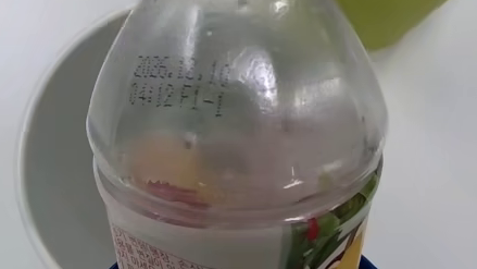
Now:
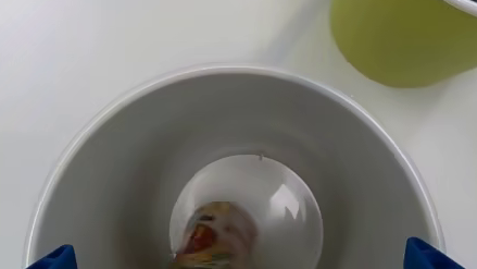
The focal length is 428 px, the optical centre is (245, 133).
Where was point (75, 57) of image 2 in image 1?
[63, 29]
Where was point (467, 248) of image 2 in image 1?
[416, 191]
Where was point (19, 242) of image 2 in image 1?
[11, 195]
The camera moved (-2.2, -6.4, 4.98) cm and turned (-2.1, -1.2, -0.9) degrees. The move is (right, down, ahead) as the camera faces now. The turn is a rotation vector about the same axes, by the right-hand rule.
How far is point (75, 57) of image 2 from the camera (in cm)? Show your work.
In image 1: (63, 29)
Lens distortion: small
With the camera's turn undone = (63, 29) rotated by (2.1, 1.2, 0.9) degrees = (74, 10)
Parallax in y = 10 - 57 = -47 px
Pixels from centre = 10 - 133 = -123 px
Depth = (focal length × move down - pixels from centre × move ahead) / parallax = (428 × (-6.4) - (-123) × 4.98) / (-47) = (-2739.2 - (-612.54)) / (-47) = -2126.66 / (-47) = 45.2 cm
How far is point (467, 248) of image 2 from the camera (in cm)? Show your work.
In image 1: (416, 191)
Lens distortion: small
With the camera's turn undone = (416, 191) rotated by (2.1, 1.2, 0.9) degrees = (425, 178)
Parallax in y = 178 - 248 = -70 px
Pixels from centre = 178 - 133 = 45 px
Depth = (focal length × move down - pixels from centre × move ahead) / parallax = (428 × (-6.4) - 45 × 4.98) / (-70) = (-2739.2 - 224.1) / (-70) = -2963.3 / (-70) = 42.3 cm
